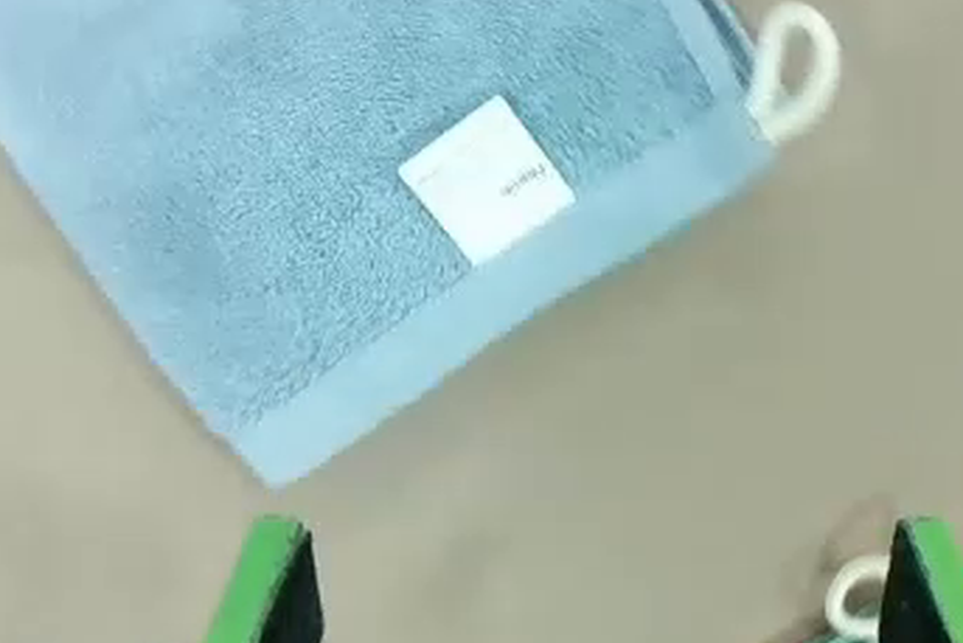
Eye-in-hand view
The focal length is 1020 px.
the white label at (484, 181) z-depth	10.0in
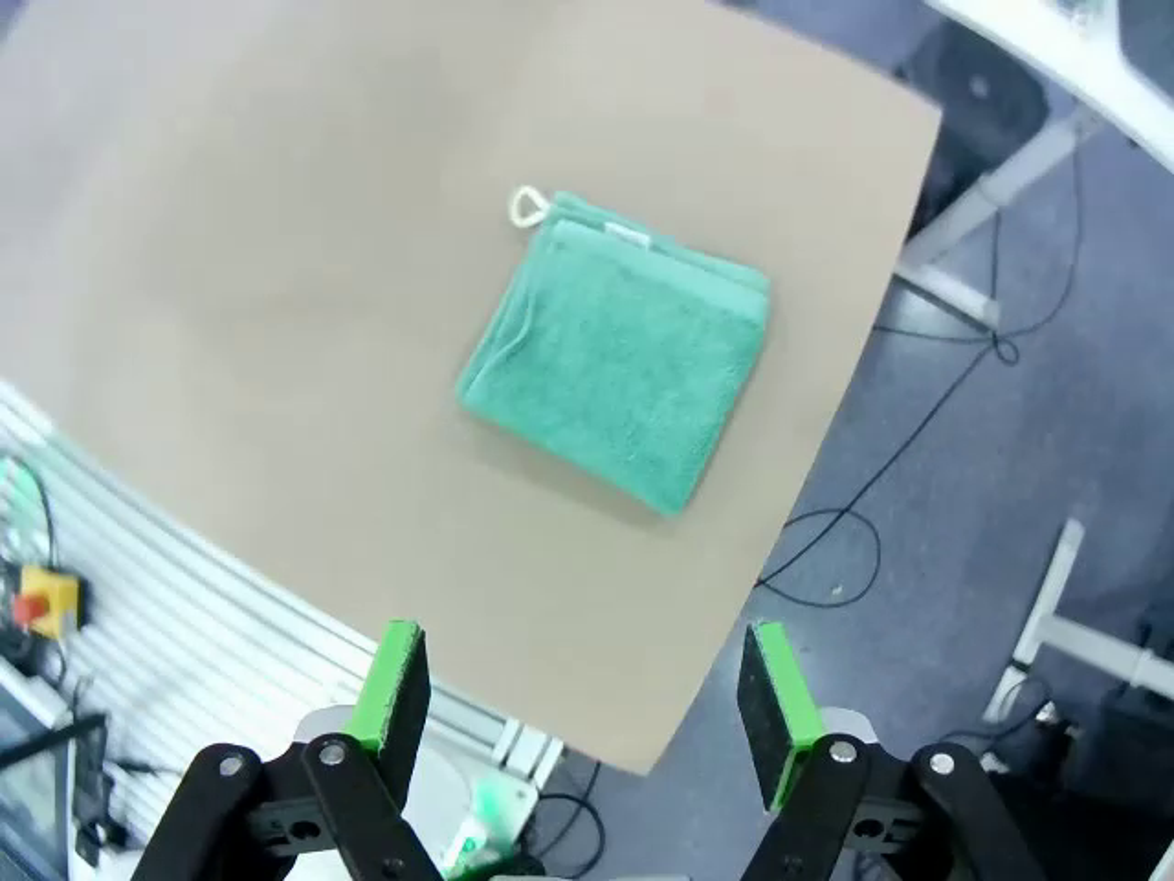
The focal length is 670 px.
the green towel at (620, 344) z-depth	17.9in
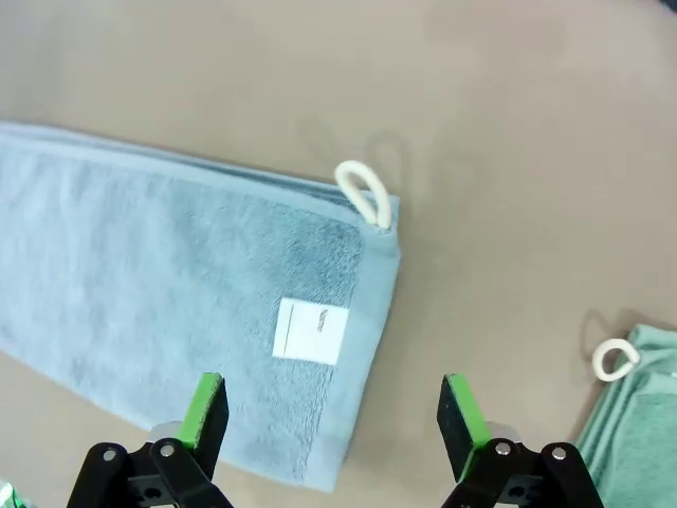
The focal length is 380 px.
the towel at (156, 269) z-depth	7.8in
